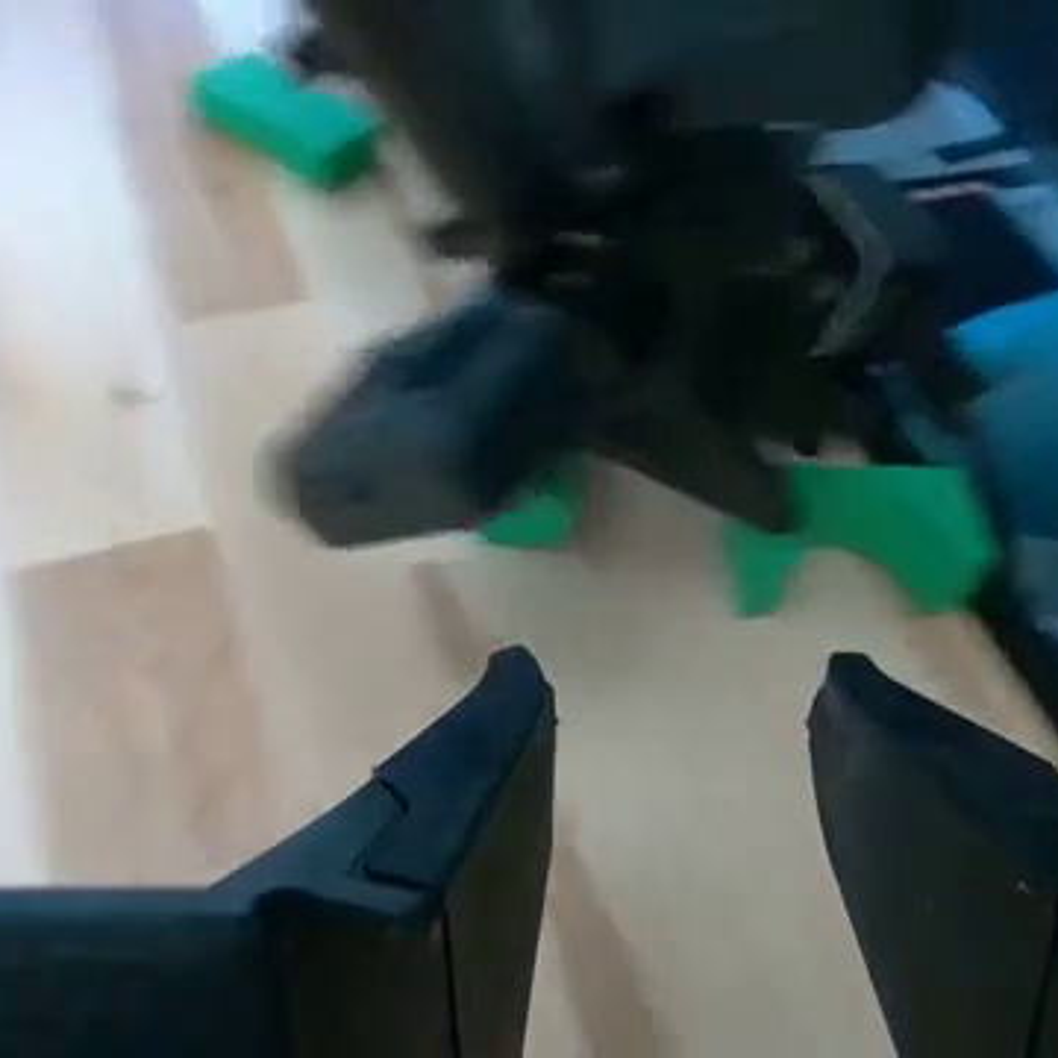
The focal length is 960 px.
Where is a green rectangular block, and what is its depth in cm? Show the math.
Position in the image: (298, 121)
Edge pixels: (196, 74), (373, 163)
Apparent size = √((373 − 196)² + (163 − 74)²) = 198 px
Physical size ≈ 6.6 cm
Depth = focal length × physical size / apparent size = 960 × 6.6 / 198 = 32.0 cm
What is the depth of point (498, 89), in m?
0.162
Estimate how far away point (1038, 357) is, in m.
0.737
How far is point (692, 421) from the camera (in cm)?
19.8
